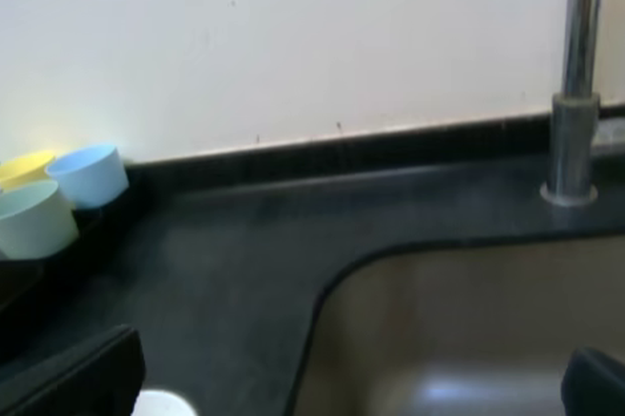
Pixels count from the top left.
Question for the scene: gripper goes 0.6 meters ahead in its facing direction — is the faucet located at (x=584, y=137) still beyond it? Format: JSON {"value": false}
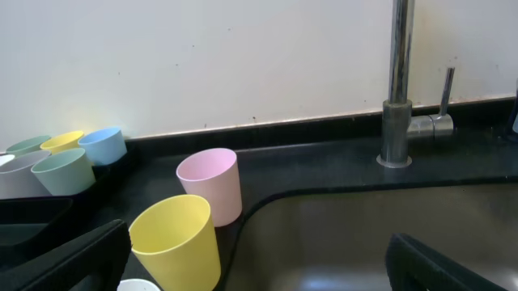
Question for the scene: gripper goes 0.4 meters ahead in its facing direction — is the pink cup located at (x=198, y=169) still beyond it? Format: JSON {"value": false}
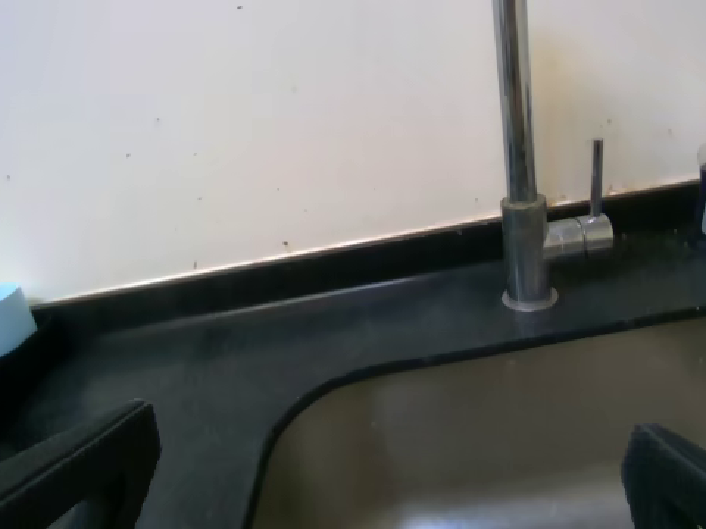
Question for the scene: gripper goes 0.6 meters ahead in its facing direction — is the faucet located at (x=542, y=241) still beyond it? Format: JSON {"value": false}
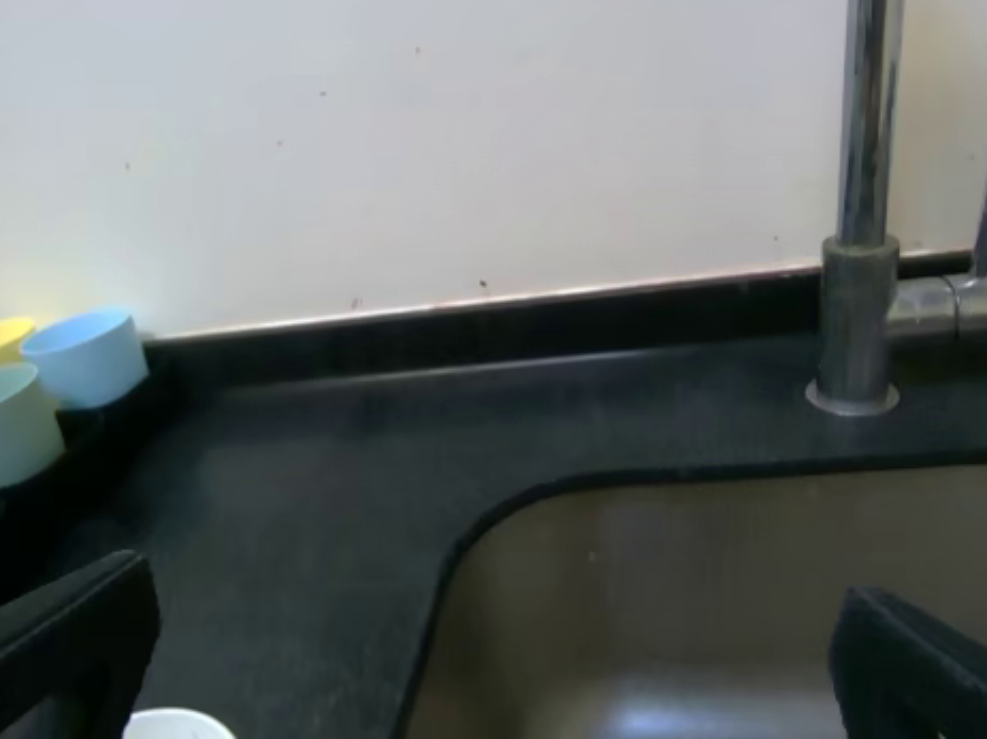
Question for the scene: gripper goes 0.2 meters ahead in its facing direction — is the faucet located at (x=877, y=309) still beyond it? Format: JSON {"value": true}
